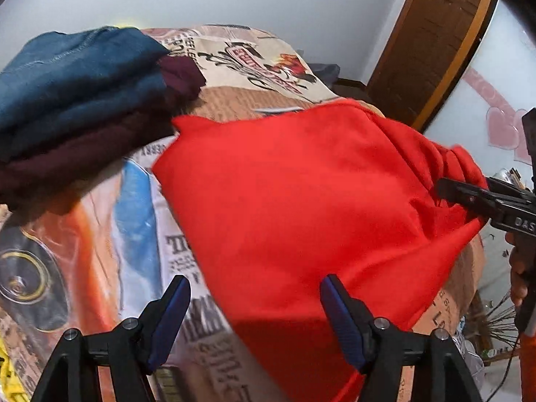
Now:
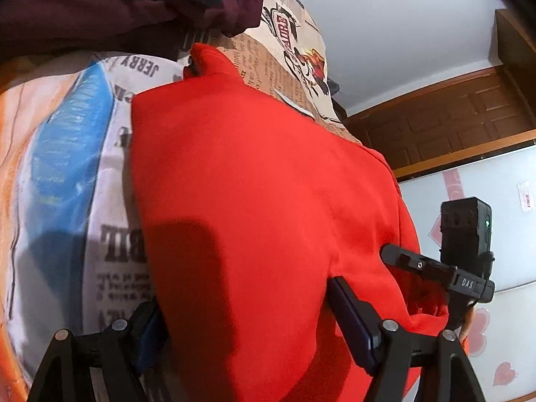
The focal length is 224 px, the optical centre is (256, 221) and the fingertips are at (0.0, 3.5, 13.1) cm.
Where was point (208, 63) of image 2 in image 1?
[182, 128]
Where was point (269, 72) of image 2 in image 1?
[242, 101]
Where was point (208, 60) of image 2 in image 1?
[181, 126]
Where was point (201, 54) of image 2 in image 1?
[176, 125]
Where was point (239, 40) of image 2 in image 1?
[206, 94]
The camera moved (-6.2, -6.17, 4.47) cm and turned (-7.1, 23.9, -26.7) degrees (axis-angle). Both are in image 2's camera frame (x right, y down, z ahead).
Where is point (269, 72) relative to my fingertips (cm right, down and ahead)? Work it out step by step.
Same point in image 1: (242, 101)
Lens distortion: too large to triangulate
Estimated depth ≈ 23.5 cm
Right of the camera ≈ 1.7 cm
Down from the camera ≈ -18.6 cm
From the fingertips = (right, down, depth) - fingertips = (1.7, -18.6, 23.5) - (0.0, 3.5, 13.1) = (1.7, -22.1, 10.4) cm
If I closed now, would that point be between the fingertips? no
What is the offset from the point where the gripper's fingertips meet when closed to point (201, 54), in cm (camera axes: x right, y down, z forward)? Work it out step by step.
Same point in image 1: (176, 125)
Lens distortion: too large to triangulate
Estimated depth ≈ 11.9 cm
Right of the camera ≈ -3.8 cm
Down from the camera ≈ -11.5 cm
From the fingertips = (right, down, depth) - fingertips = (-3.8, -11.5, 11.9) - (0.0, 3.5, 13.1) = (-3.8, -15.0, -1.2) cm
If I closed now, would that point be between the fingertips? no
